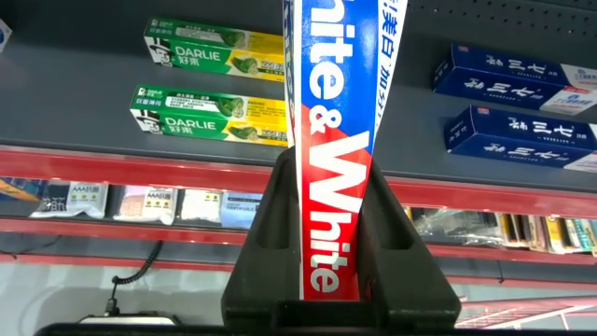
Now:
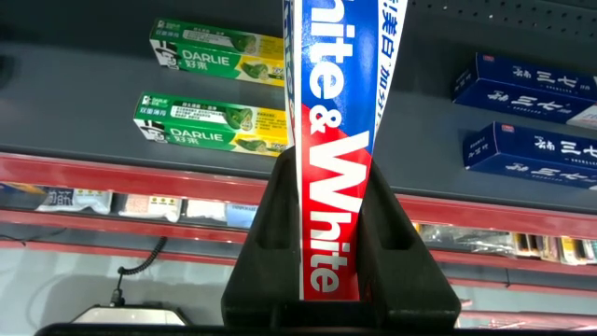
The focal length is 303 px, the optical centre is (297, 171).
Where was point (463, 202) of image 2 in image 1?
[446, 182]
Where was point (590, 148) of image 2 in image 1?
[560, 128]
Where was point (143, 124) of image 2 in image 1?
[139, 114]
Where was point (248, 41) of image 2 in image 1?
[238, 37]
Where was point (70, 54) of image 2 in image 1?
[66, 54]
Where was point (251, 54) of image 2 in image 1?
[241, 49]
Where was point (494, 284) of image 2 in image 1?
[489, 280]
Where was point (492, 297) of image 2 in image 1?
[487, 293]
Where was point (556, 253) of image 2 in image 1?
[544, 243]
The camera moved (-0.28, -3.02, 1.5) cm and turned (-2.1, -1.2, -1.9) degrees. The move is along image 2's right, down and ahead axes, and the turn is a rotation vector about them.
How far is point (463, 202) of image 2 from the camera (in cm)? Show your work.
Match in image 1: (446, 182)
Lens distortion: small
Without the rotation = (446, 182) rotated by (2.1, 1.2, 1.9) degrees = (454, 176)
Shift in y = 176 - 202 = -26 px
Pixels from centre = 176 - 171 = 5 px
Depth = (focal length · move down - pixels from centre · move ahead) / shift = (303 · (-3.02) - 5 · 1.5) / (-26) = (-915.06 - 7.5) / (-26) = -922.56 / (-26) = 35.5 cm
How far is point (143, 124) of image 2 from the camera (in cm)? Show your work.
Match in image 1: (139, 114)
Lens distortion: small
Without the rotation = (139, 114) rotated by (2.1, 1.2, 1.9) degrees = (148, 98)
Shift in y = 98 - 124 = -26 px
Pixels from centre = 98 - 171 = -73 px
Depth = (focal length · move down - pixels from centre · move ahead) / shift = (303 · (-3.02) - (-73) · 1.5) / (-26) = (-915.06 - (-109.5)) / (-26) = -805.56 / (-26) = 31.0 cm
